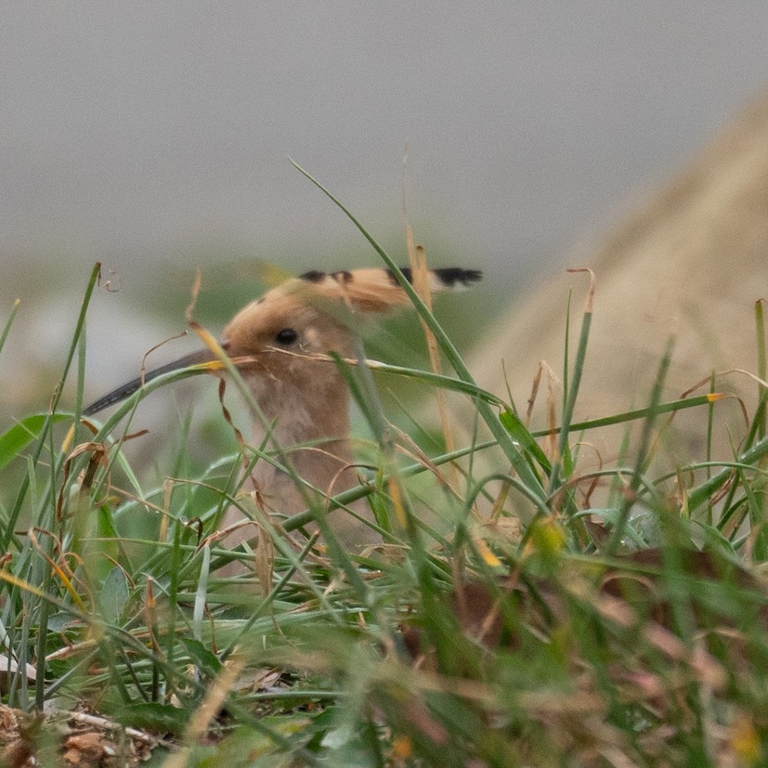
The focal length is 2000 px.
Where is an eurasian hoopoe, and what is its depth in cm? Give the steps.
Pixel: (302, 369)
Endpoints: (254, 479), (375, 268)
Apparent span = √((375 - 254)² + (479 - 268)²) = 243 px
Real span ≈ 7.0 cm
Depth = focal length × real span / apparent span = 2000 × 7.0 / 243 = 57.6 cm
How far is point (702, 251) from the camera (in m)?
0.661
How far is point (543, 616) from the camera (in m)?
0.341
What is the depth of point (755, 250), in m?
0.642
